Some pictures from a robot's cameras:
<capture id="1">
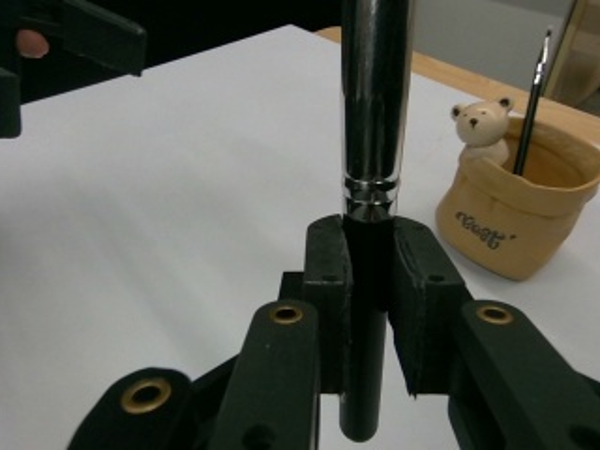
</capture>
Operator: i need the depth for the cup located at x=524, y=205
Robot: 213 mm.
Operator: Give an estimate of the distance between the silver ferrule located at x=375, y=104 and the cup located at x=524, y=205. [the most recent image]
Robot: 182 mm.
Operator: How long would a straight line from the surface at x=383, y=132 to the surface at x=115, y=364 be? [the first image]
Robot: 221 mm.
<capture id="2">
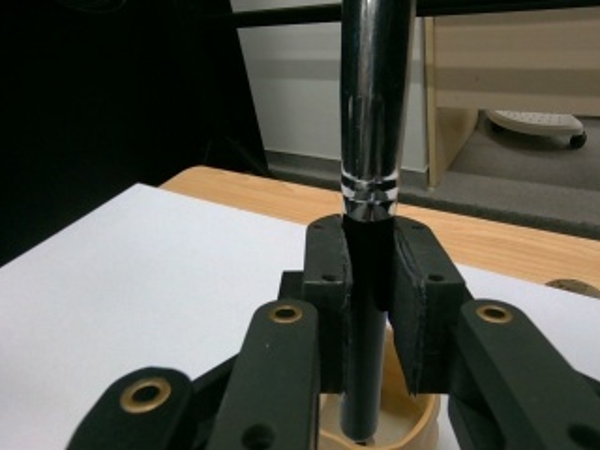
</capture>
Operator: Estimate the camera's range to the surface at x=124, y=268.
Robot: 432 mm.
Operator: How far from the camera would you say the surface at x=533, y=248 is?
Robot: 363 mm.
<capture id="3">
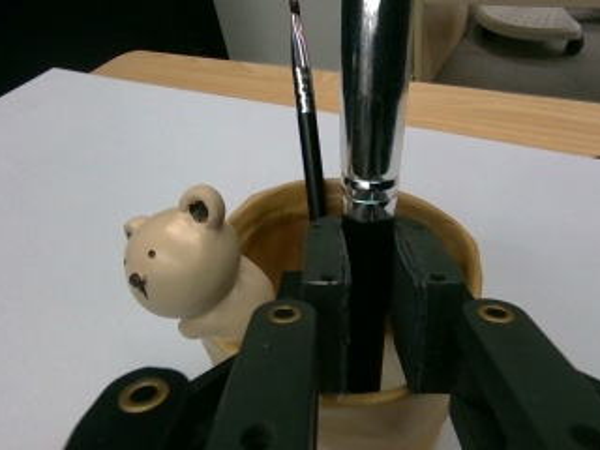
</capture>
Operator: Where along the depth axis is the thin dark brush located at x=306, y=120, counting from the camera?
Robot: 124 mm.
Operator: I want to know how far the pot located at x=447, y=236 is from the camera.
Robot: 91 mm.
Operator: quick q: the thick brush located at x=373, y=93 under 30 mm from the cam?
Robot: No.
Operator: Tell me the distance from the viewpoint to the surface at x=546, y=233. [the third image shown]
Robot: 191 mm.
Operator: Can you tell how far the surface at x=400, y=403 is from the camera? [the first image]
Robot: 204 mm.
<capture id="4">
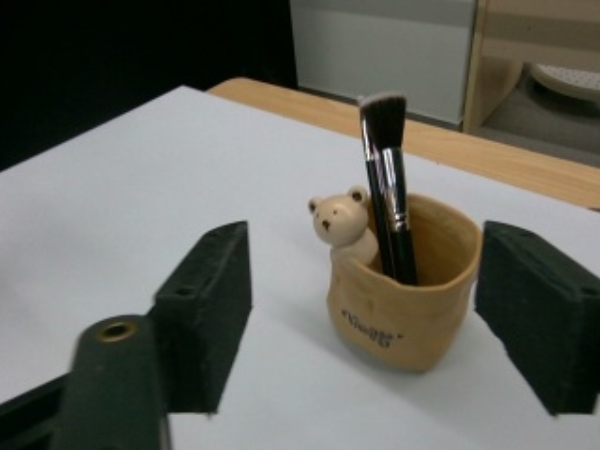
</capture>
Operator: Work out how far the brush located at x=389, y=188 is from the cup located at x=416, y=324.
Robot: 75 mm.
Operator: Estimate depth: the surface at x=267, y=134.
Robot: 465 mm.
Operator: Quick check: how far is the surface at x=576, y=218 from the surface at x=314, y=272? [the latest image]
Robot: 208 mm.
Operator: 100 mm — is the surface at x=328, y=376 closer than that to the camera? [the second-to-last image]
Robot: Yes.
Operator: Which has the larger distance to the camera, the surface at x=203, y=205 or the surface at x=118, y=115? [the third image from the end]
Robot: The surface at x=118, y=115.
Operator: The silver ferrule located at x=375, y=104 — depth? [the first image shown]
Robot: 68 mm.
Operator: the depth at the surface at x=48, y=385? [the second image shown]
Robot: 326 mm.
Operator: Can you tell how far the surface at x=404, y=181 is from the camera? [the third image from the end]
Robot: 1560 mm.
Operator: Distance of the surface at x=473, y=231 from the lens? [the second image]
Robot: 399 mm.
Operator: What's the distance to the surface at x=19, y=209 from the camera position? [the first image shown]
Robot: 337 mm.
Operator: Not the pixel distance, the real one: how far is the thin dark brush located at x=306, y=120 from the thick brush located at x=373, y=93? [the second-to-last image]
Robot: 49 mm.
